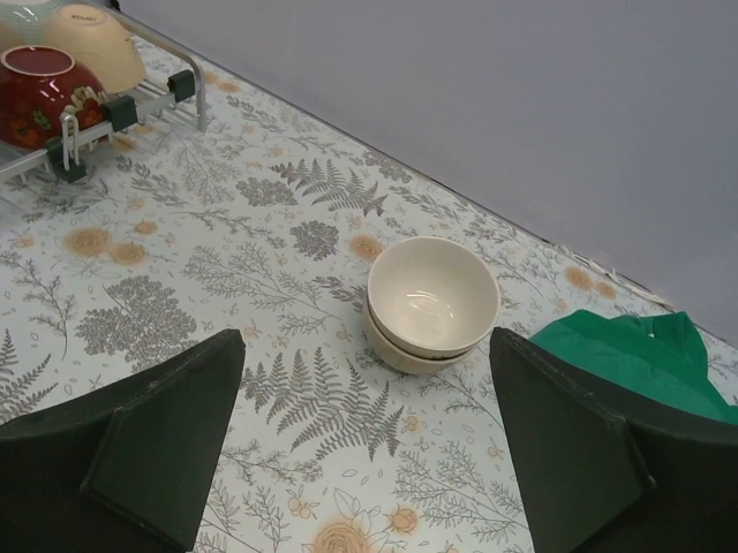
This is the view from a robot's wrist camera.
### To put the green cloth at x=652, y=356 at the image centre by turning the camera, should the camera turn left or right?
right

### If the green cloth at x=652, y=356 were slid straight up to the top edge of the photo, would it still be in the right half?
yes

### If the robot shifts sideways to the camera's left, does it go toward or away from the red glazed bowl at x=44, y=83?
toward

